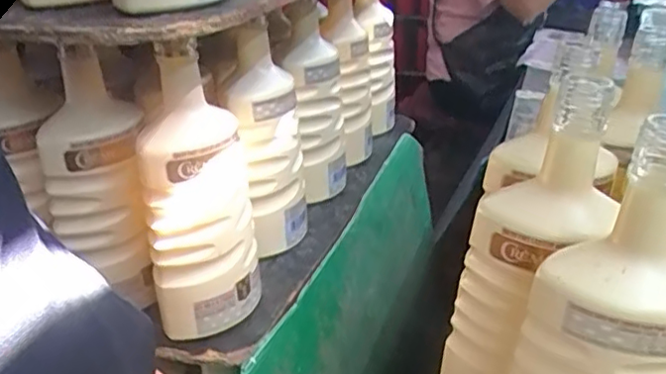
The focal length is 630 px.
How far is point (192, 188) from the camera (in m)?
0.459
